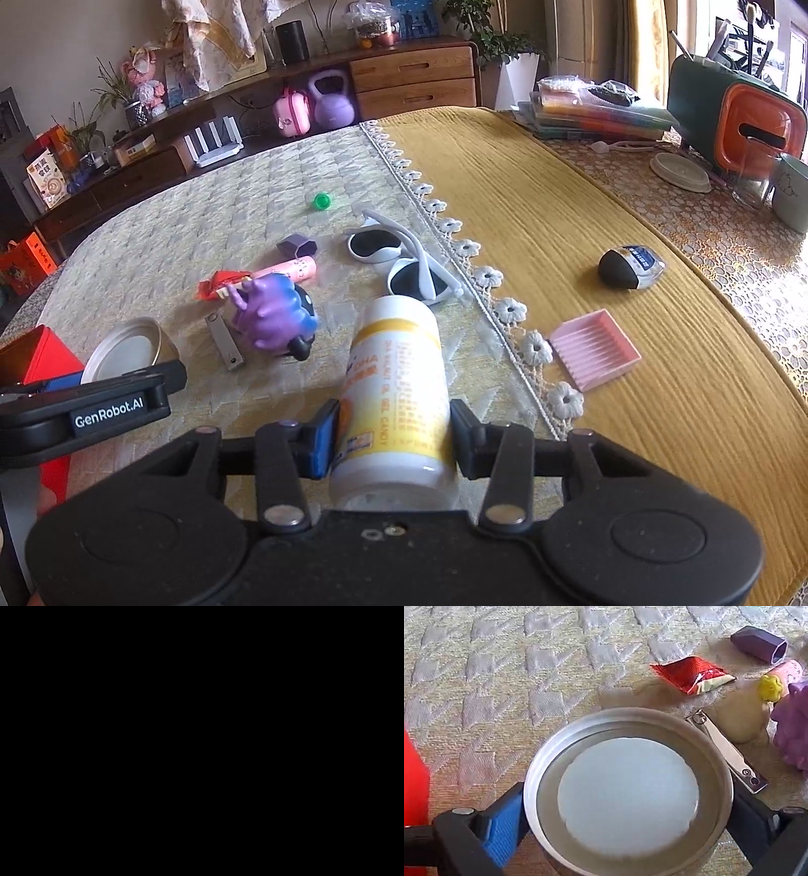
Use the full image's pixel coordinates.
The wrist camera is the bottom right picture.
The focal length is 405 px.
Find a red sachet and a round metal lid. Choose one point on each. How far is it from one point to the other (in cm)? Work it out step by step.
Red sachet: at (695, 674), depth ≈ 22.8 cm
Round metal lid: at (627, 801), depth ≈ 13.3 cm
Difference across the image ≈ 6.0 cm
Depth difference = 22.8 − 13.3 = 9.5 cm
Total distance = √(difference across the image² + depth difference²) = √(6.0² + 9.5²) = 11.2 cm
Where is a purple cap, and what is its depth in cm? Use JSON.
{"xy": [759, 644], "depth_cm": 26.6}
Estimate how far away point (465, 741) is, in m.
0.22
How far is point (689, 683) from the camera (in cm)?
22.4
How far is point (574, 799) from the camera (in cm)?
13.1
